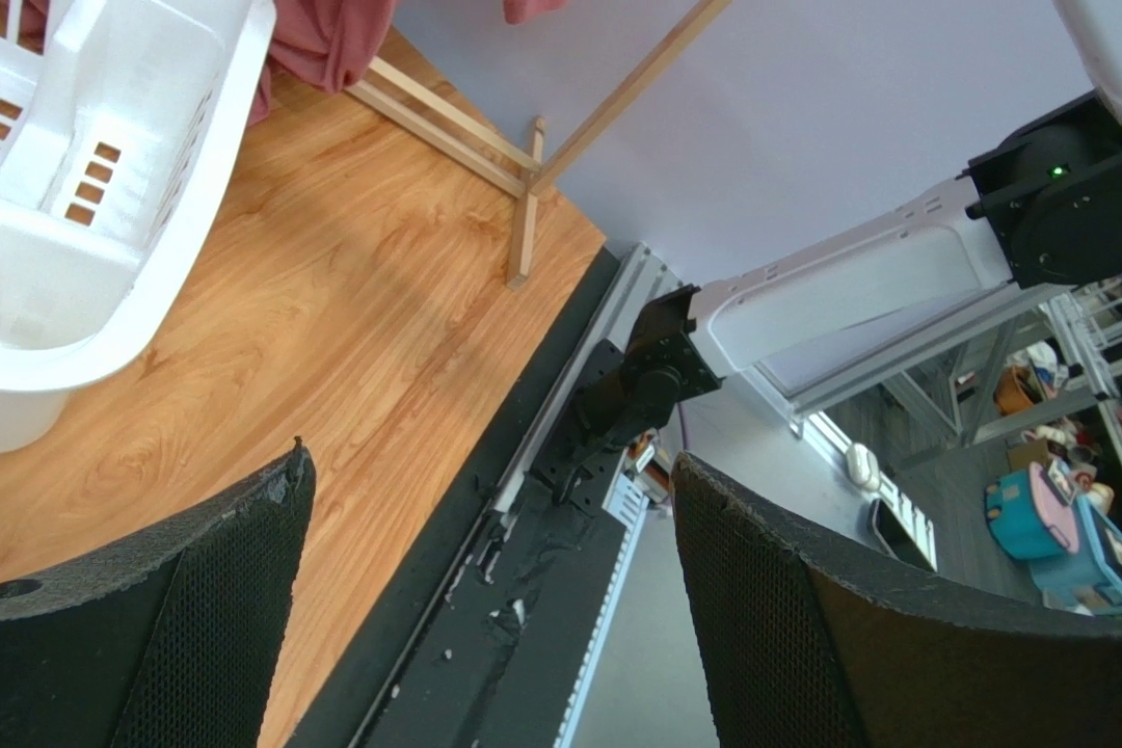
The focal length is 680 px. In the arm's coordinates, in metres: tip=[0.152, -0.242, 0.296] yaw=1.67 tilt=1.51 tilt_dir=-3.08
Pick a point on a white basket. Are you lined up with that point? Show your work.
White basket: at (67, 147)
Where the gripper would land, going straight down: (191, 686)
Offset right in the picture ≈ -0.158 m
Offset up in the picture ≈ 0.280 m
Picture right, in the arm's axes = (cos(yaw), sin(yaw)) = (cos(1.67), sin(1.67)) = (-0.099, 0.995)
Picture up, in the arm's axes = (-sin(yaw), cos(yaw)) = (-0.995, -0.099)
Move = offset right · picture right + offset up · picture up = -0.158 · (-0.099, 0.995) + 0.280 · (-0.995, -0.099) = (-0.263, -0.185) m
Goal = tip + move = (0.152, -0.242) + (-0.263, -0.185) = (-0.111, -0.427) m
Length of the move = √((-0.263)² + (-0.185)²) = 0.322 m
Lined up (within 0.02 m)? 0.322 ≥ 0.02, so no
